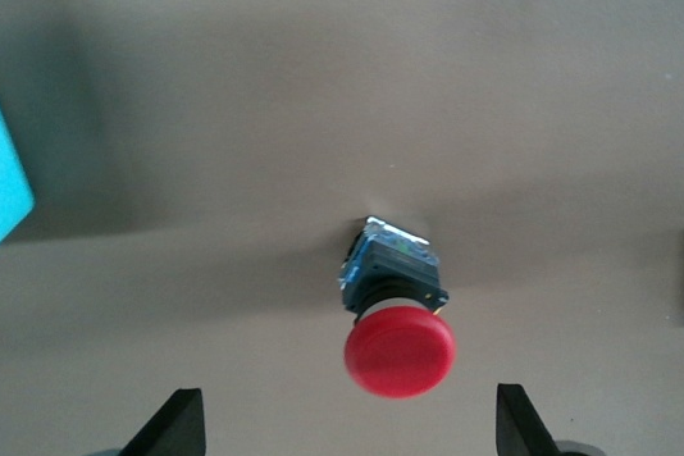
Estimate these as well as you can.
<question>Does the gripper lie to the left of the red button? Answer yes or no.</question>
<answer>yes</answer>
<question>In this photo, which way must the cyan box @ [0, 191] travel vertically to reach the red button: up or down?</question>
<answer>down</answer>
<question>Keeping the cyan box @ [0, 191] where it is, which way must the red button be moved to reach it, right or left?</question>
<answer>left</answer>
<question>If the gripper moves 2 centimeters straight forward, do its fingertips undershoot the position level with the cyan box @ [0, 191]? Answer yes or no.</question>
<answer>yes</answer>
